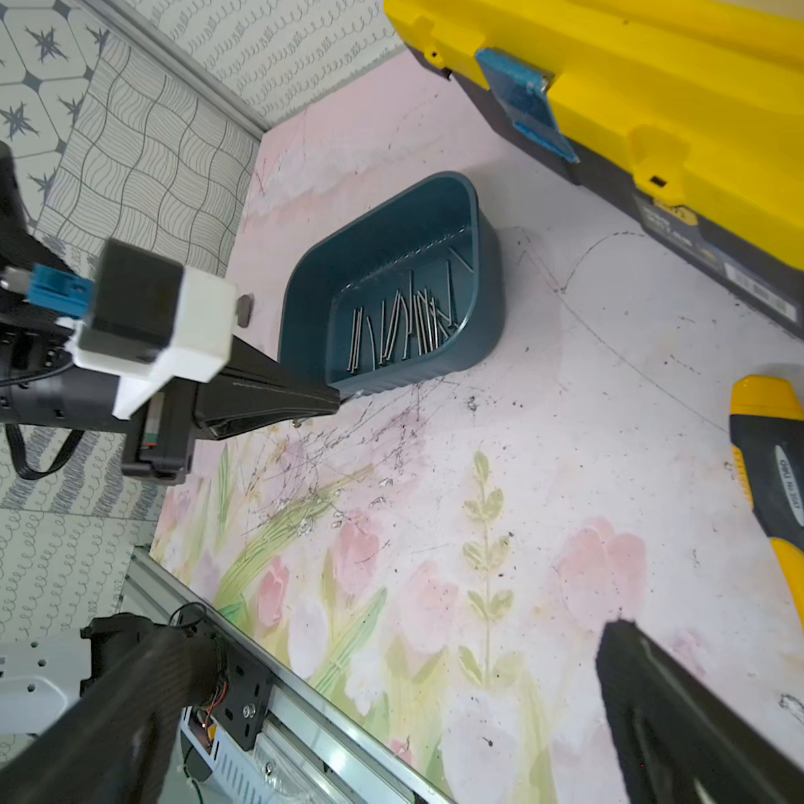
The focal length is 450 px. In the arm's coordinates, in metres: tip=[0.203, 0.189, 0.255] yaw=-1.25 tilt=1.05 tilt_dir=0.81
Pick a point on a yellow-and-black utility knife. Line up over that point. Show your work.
Yellow-and-black utility knife: pixel (788, 487)
Where the gripper would land: (651, 621)
Offset right in the picture ≈ 0.080 m
Offset up in the picture ≈ 0.060 m
Picture right, in the arm's axes = (cos(yaw), sin(yaw)) = (cos(-1.25), sin(-1.25)) = (0.315, -0.949)
Picture up, in the arm's axes = (-sin(yaw), cos(yaw)) = (0.949, 0.315)
Move = offset right * picture right + offset up * picture up = 0.080 * (0.315, -0.949) + 0.060 * (0.949, 0.315) = (0.082, -0.057) m
Target = tip + move = (0.203, 0.189) + (0.082, -0.057) = (0.285, 0.132) m
Distance to move = sqrt(0.082^2 + (-0.057)^2) = 0.100 m
Lined up to begin with (within 0.02 m)? 0.100 >= 0.02, so no
